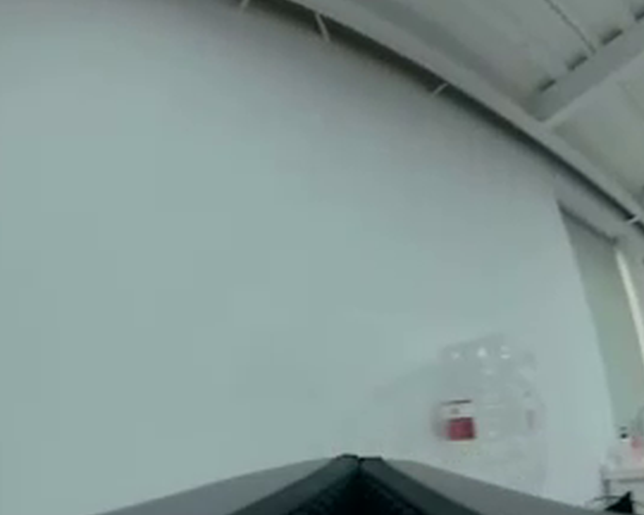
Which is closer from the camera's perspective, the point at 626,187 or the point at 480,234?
the point at 480,234

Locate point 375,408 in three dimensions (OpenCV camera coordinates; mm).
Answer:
(138, 397, 883)

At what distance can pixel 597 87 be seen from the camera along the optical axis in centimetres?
154.2

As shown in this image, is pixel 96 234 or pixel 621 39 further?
pixel 621 39

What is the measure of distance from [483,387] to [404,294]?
1.278 ft

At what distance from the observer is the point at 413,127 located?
4.994 ft

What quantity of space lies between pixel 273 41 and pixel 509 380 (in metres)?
1.45

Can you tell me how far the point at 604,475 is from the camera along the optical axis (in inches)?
45.51

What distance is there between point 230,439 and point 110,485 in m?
0.26

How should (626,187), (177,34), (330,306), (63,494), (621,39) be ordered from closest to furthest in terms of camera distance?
1. (63,494)
2. (330,306)
3. (177,34)
4. (621,39)
5. (626,187)

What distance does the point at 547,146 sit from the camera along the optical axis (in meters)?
2.00

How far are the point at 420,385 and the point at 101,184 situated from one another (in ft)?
3.30

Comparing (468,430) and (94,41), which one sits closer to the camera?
(468,430)

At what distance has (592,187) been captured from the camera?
247.5cm

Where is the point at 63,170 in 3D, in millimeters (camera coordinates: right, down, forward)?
(-632, -220, 783)

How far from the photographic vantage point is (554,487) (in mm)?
1024

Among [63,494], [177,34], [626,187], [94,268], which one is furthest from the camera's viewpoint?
[626,187]

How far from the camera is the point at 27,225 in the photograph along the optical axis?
2.290 feet

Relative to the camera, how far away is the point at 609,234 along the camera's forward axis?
2.69 metres

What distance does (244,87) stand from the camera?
1164 millimetres

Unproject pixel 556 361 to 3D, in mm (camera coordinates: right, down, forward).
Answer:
(1012, 439, 1326)

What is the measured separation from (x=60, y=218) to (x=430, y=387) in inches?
41.85

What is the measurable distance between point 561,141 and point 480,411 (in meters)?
1.98
